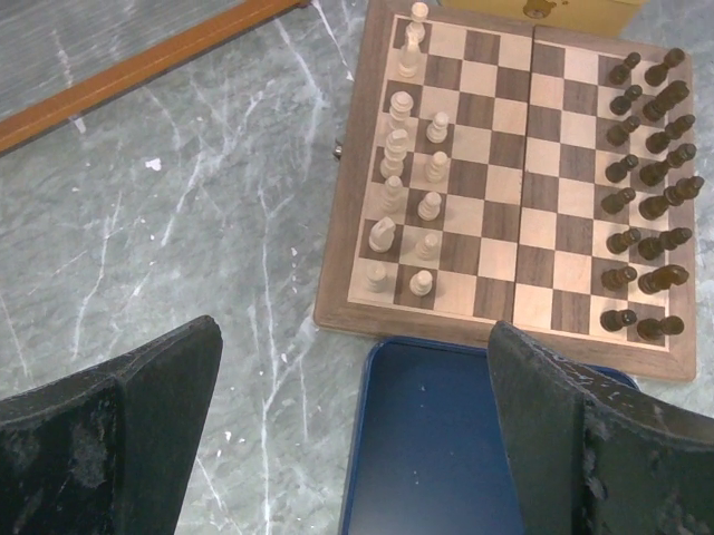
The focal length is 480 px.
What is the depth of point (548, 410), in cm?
9.8
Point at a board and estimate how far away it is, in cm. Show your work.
Location: (513, 75)
Edge pixels: (341, 160), (693, 215)
Size in pixels = sqrt((693 - 341)^2 + (215 - 160)^2) = 356 px
Physical size: about 28.8 cm
Distance = focal length * physical size / size in pixels = 480 * 28.8 / 356 = 38.8 cm
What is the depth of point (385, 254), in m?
0.36
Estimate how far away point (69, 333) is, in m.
0.35
